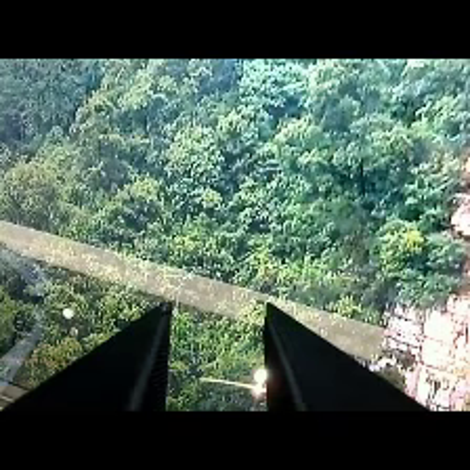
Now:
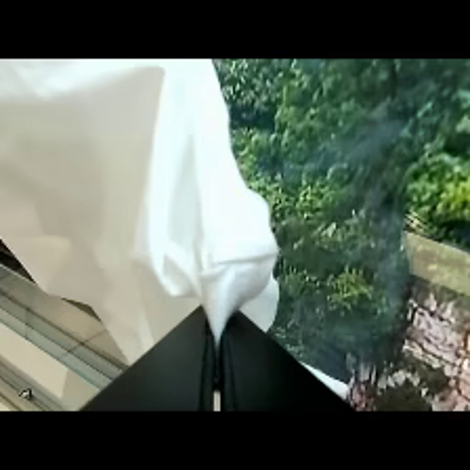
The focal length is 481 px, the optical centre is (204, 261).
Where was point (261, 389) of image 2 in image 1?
on the gripper
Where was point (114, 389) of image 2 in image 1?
on the gripper
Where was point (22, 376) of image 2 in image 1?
out of view
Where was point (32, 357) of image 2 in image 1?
out of view
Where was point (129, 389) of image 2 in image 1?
on the gripper
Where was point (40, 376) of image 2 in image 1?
out of view
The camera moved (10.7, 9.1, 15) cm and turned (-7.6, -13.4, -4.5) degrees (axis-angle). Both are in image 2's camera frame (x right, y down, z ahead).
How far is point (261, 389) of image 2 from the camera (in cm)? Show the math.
Same point in image 1: it moves with the camera, so can't triangulate
Depth by eye ≈ 10.5 cm
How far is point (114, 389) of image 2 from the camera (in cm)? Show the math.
Same point in image 1: it moves with the camera, so can't triangulate
Depth by eye ≈ 10.5 cm
